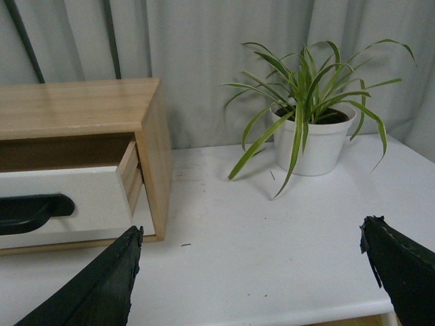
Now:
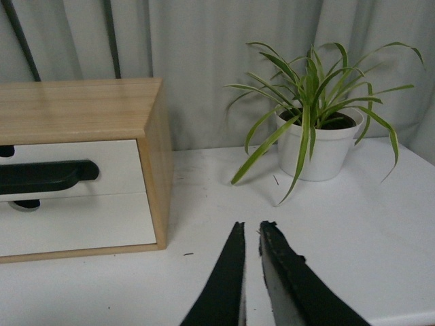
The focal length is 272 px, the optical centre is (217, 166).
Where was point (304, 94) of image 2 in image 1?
[297, 90]
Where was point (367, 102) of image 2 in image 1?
[360, 98]
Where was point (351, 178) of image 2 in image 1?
[346, 172]
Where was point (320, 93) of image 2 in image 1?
[313, 89]
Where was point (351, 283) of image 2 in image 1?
[342, 270]
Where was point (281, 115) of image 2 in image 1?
[276, 112]
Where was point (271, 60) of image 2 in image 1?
[266, 59]
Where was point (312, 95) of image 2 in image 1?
[305, 91]
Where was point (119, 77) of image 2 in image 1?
[120, 77]
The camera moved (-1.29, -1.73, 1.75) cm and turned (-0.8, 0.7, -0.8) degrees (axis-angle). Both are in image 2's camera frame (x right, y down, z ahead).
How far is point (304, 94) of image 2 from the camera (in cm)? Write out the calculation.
In image 1: (297, 90)
Lens distortion: small
With the camera's turn undone = (297, 90) rotated by (0.8, -0.7, 0.8) degrees = (295, 87)
Disparity in x = 295 - 304 = -9 px, too small to triangulate
Depth ~ 54.2 cm
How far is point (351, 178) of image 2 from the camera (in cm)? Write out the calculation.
In image 1: (346, 172)
Lens distortion: small
With the camera's turn undone = (346, 172) rotated by (0.8, -0.7, 0.8) degrees = (342, 170)
Disparity in x = 342 - 351 = -9 px, too small to triangulate
Depth ~ 60.7 cm
